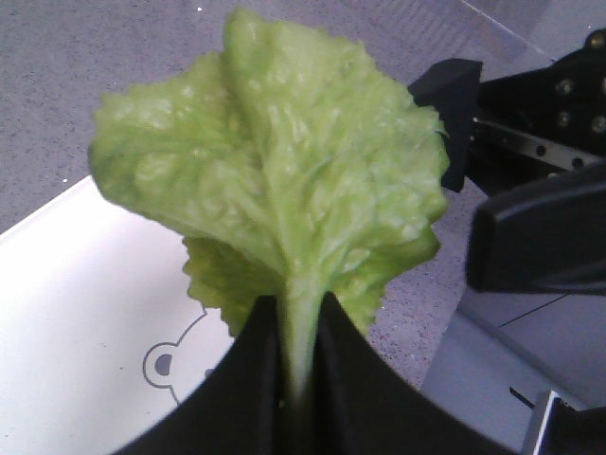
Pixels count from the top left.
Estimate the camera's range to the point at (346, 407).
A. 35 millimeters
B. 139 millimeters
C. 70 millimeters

C

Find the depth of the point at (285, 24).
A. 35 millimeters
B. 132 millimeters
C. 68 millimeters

B

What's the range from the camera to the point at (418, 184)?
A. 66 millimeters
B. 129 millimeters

B

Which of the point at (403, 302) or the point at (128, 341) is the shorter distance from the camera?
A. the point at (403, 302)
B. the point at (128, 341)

B

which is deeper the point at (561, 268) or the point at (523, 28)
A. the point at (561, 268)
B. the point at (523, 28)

B

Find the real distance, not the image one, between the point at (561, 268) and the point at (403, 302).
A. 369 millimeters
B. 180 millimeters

A

